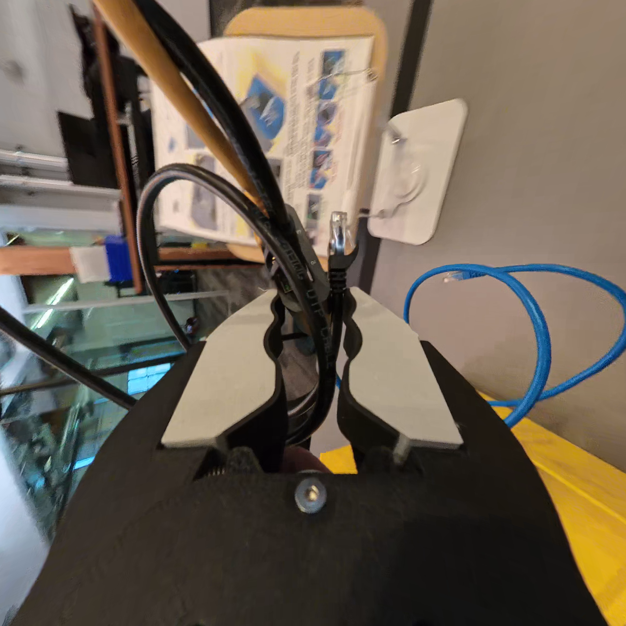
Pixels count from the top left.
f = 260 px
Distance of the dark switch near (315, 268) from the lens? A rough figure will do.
around 0.11 metres
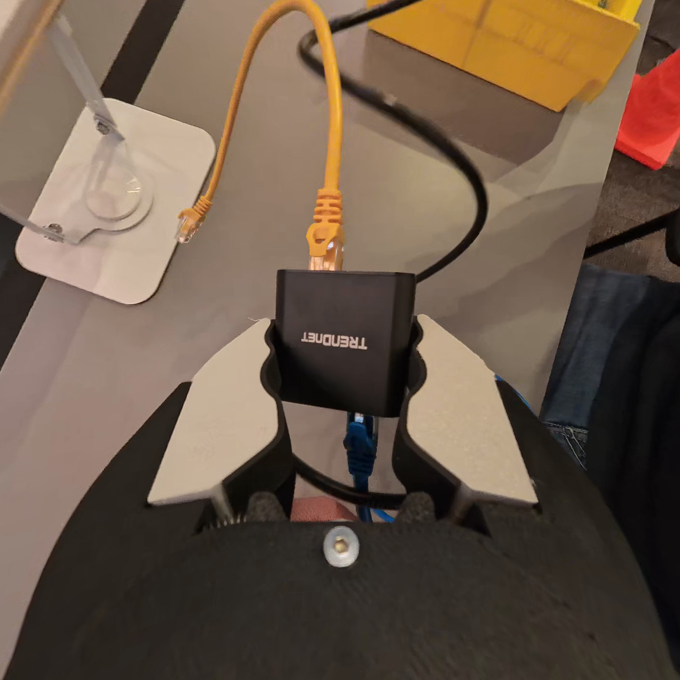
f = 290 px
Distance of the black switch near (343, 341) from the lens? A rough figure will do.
around 0.11 metres
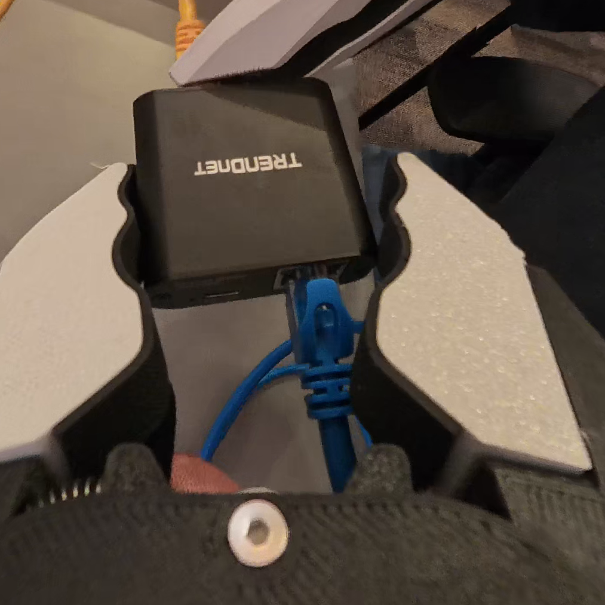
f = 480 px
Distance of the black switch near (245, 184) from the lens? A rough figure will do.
around 0.11 metres
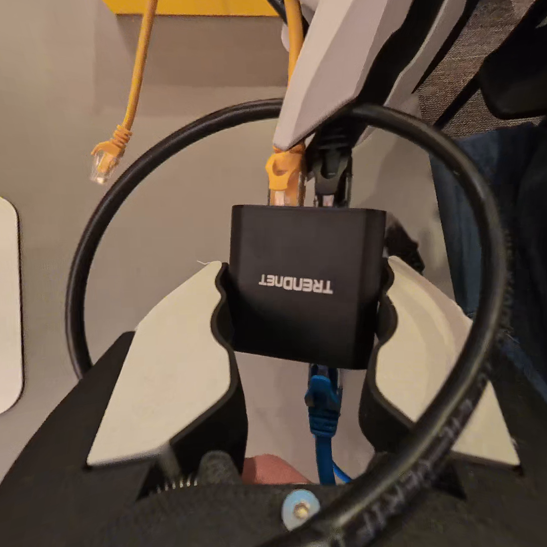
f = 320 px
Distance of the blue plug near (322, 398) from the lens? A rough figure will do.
around 0.11 metres
